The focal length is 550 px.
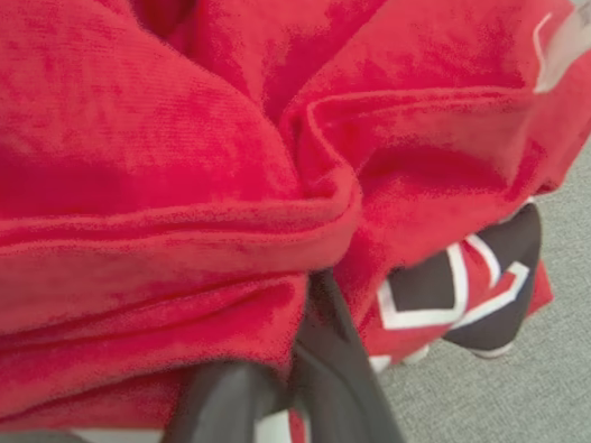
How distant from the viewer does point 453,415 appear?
18.4cm

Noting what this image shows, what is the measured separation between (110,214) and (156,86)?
0.018 metres

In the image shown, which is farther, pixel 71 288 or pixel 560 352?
pixel 560 352

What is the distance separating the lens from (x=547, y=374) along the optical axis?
21.4cm

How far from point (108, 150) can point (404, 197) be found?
52 mm

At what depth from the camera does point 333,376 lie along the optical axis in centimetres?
7.2

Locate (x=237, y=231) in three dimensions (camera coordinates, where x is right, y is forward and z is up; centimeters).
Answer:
(-0.8, 7.2, -0.1)

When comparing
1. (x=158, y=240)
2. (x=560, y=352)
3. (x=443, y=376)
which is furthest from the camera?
(x=560, y=352)

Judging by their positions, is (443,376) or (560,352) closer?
(443,376)

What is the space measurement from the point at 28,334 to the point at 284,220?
3.8 centimetres

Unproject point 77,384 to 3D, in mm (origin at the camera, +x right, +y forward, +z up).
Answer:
(-29, 73, -22)

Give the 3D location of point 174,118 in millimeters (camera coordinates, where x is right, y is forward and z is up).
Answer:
(-16, 74, 14)

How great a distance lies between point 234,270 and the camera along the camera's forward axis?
0.074 m

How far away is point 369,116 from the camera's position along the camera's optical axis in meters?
0.090

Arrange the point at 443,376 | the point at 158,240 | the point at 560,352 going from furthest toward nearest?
1. the point at 560,352
2. the point at 443,376
3. the point at 158,240

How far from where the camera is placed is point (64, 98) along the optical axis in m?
0.068

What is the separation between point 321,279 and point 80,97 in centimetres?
4.3

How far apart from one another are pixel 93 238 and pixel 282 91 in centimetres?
4.5

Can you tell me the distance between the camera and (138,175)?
71 millimetres

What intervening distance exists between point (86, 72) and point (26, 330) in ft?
0.117

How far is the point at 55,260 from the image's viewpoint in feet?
0.214

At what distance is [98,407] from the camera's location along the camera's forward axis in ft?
0.262
